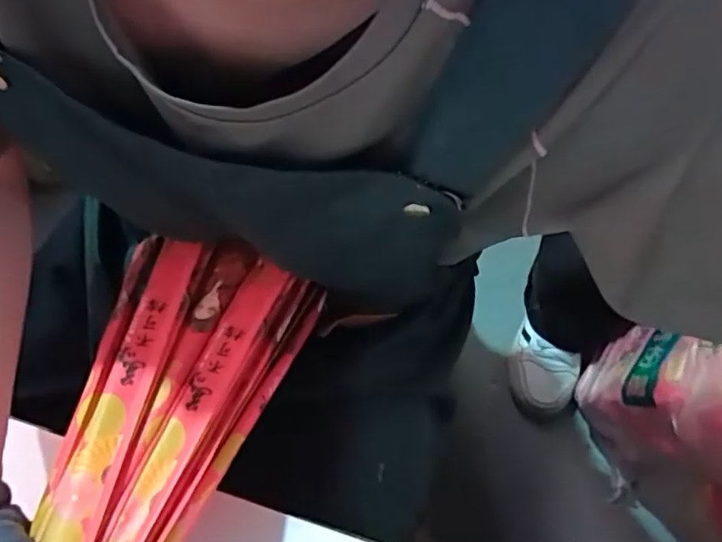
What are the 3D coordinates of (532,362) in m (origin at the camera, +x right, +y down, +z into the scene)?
(0.257, 0.138, 0.873)

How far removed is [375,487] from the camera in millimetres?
459

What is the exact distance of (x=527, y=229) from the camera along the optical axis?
0.311 metres

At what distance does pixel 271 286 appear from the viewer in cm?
41.1

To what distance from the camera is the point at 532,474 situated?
868 mm

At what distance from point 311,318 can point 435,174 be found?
0.784ft

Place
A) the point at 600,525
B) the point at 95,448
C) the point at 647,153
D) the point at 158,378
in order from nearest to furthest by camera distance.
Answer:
the point at 647,153
the point at 95,448
the point at 158,378
the point at 600,525

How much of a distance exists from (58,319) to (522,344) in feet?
2.091

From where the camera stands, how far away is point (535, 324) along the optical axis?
0.878 metres

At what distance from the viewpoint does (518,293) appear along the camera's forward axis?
0.913 metres

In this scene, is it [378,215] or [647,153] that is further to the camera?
[378,215]

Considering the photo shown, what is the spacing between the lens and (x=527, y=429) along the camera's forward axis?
35.47 inches

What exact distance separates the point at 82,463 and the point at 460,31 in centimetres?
29.7

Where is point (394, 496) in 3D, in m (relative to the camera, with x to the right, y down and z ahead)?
(0.027, 0.183, 0.470)

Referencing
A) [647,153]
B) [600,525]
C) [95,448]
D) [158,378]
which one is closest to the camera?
[647,153]

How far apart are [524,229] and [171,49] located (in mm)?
188

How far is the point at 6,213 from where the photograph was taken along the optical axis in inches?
15.01

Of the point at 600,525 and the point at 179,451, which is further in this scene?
the point at 600,525

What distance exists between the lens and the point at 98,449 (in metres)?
0.335

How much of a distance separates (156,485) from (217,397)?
0.060 m

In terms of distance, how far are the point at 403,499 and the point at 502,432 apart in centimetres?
46.6

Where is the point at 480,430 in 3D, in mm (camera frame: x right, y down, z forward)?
(185, 247, 897)

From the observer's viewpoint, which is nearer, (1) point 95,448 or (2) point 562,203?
(2) point 562,203
